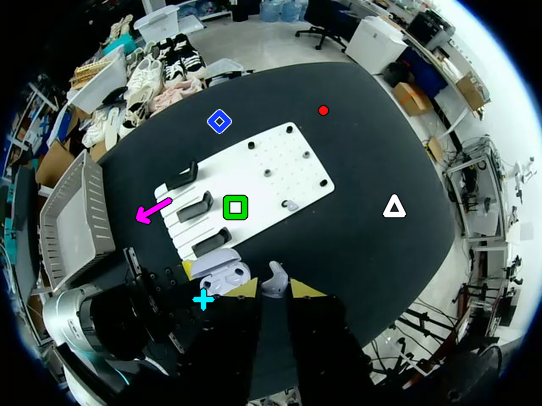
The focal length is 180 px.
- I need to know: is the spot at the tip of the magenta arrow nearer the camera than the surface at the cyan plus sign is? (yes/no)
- No.
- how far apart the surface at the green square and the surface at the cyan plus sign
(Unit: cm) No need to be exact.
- 17cm.
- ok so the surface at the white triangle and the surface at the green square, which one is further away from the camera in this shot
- The surface at the white triangle.
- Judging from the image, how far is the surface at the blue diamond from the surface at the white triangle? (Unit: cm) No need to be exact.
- 41cm.
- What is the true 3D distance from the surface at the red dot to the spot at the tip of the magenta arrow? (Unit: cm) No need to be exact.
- 45cm.
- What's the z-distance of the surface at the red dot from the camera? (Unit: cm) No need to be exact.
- 34cm.
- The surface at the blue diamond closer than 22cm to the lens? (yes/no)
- No.
